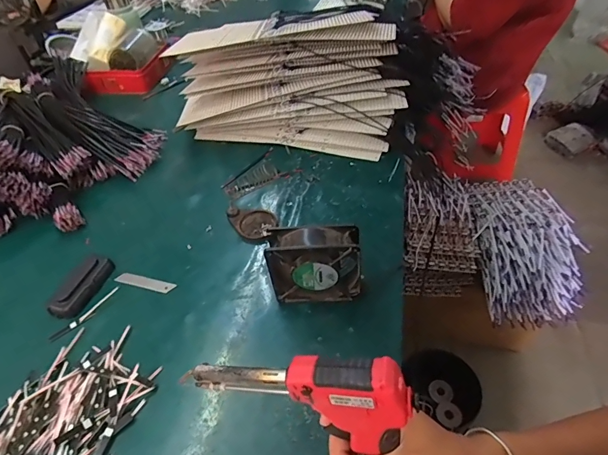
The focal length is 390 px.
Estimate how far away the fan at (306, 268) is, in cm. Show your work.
Opposite edges: (266, 264), (361, 264)
Physical span ~ 13.0 cm
Span in the image = 361 - 266 = 95 px
Depth = focal length * physical span / span in the image = 390 * 13.0 / 95 = 53.4 cm
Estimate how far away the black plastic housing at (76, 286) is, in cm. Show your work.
Opposite edges: (105, 257), (55, 316)
Physical span ~ 12.1 cm
Span in the image = sqrt((105 - 55)**2 + (316 - 257)**2) = 77 px
Depth = focal length * physical span / span in the image = 390 * 12.1 / 77 = 61.3 cm
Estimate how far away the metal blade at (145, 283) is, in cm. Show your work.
Opposite edges: (118, 276), (172, 289)
Physical span ~ 8.9 cm
Span in the image = sqrt((172 - 118)**2 + (289 - 276)**2) = 56 px
Depth = focal length * physical span / span in the image = 390 * 8.9 / 56 = 62.0 cm
